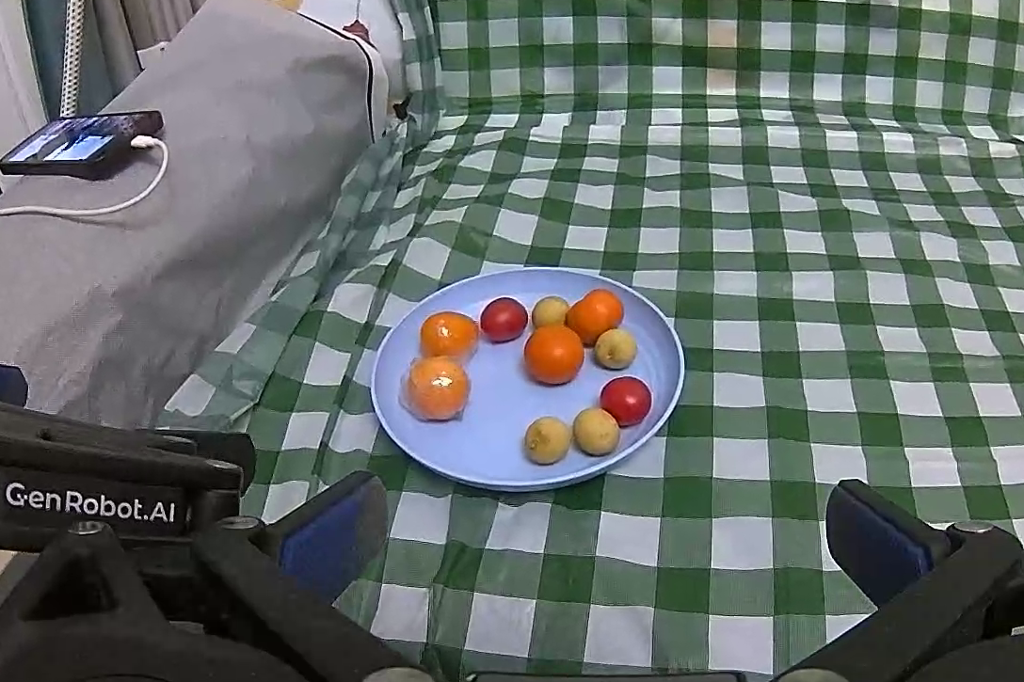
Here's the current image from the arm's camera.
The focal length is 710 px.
nearest to cam (the green gingham cloth at (955, 101)|the black phone at (88, 147))	the black phone
the light blue plate at (480, 449) width	19.5 centimeters
